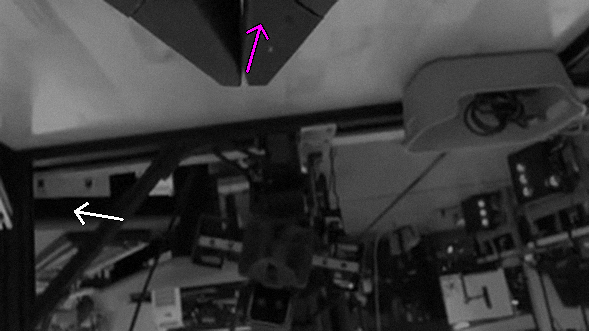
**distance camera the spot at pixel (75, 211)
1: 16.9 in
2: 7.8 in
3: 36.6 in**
3: 36.6 in

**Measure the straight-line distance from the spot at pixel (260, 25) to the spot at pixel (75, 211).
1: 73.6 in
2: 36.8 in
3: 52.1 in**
2: 36.8 in

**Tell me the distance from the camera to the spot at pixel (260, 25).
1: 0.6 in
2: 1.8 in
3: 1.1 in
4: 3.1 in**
4: 3.1 in

